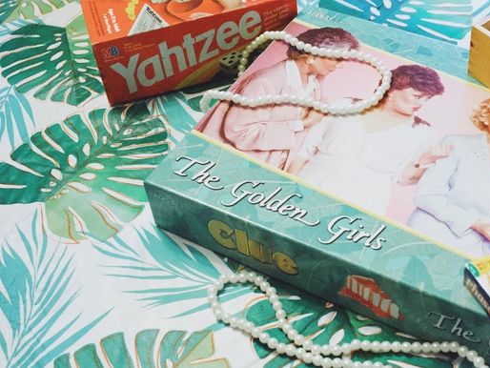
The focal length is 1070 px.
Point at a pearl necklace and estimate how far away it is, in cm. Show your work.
Position in the image: (303, 99)
Edge pixels: (204, 93), (391, 78)
Size in the image = sqrt((391 - 204)^2 + (93 - 78)^2) = 188 px
True size: about 14.0 cm
Distance = focal length * true size / size in the image = 1070 * 14.0 / 188 = 79.7 cm
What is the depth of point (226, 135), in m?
0.780
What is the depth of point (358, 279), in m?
0.715
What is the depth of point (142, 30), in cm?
82.2
